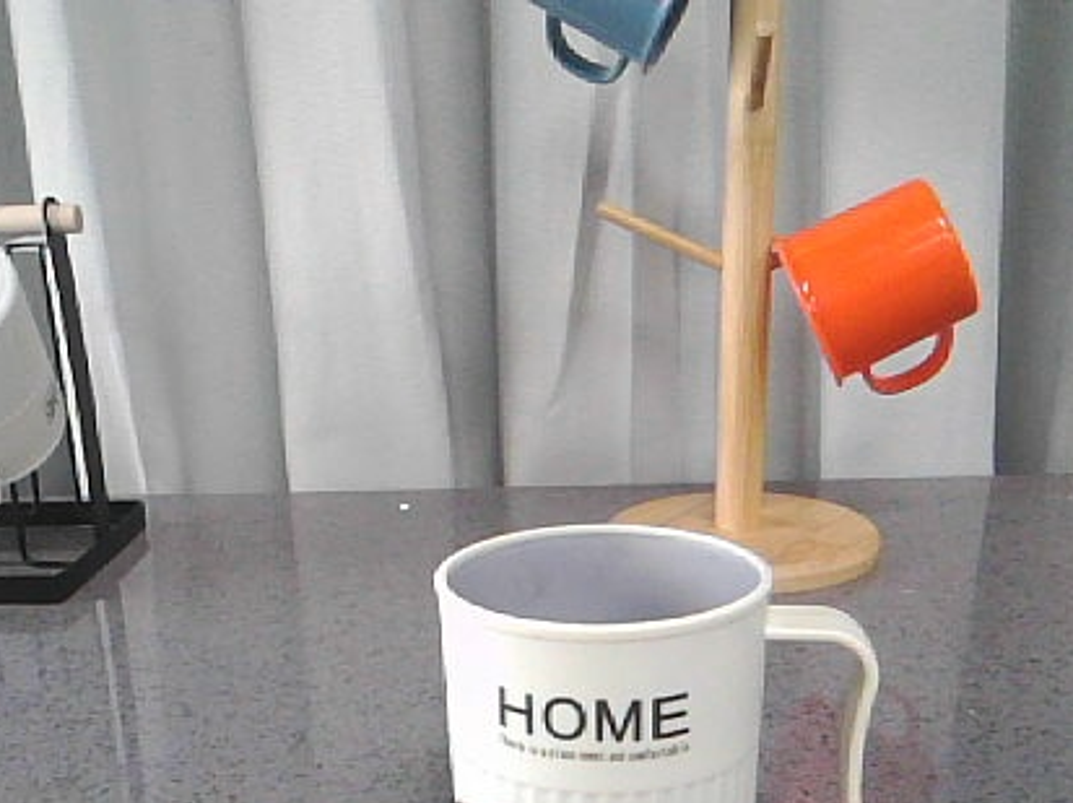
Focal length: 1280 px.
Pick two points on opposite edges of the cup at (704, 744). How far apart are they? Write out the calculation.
Actual size: about 10.2 cm
Opposite edges: (454, 767), (865, 730)
Size in pixels = sqrt((865 - 454)^2 + (767 - 730)^2) = 413 px
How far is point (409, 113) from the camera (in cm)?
71.4
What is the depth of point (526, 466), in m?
0.775
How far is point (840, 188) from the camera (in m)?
0.693
